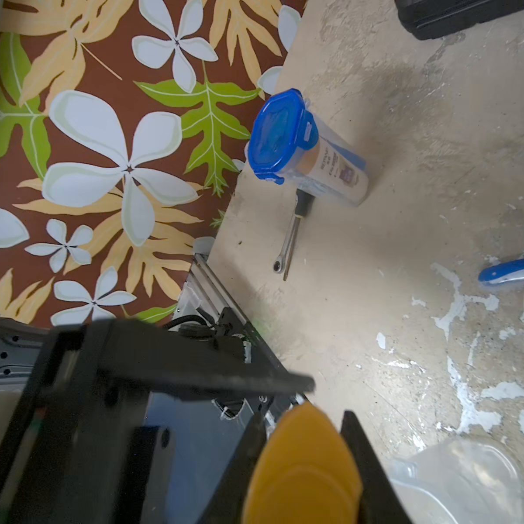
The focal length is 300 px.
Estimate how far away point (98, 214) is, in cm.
56.4
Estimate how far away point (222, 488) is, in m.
0.065
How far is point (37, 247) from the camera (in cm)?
52.7
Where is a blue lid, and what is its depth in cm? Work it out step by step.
Location: (282, 128)
Edge pixels: (252, 168), (304, 106)
Span in the image = √((304 − 252)² + (168 − 106)²) = 81 px
Actual span ≈ 8.1 cm
Distance from the camera = focal length × actual span ÷ span in the image = 300 × 8.1 ÷ 81 = 30.0 cm
